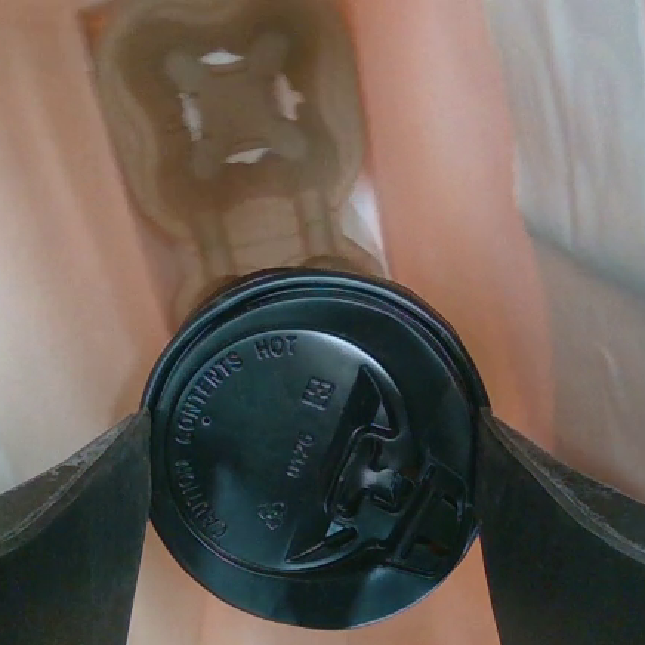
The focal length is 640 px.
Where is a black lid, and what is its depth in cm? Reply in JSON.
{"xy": [317, 391], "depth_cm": 14.1}
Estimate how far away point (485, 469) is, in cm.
13.3
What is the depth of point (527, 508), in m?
0.11
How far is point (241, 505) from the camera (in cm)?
14.6
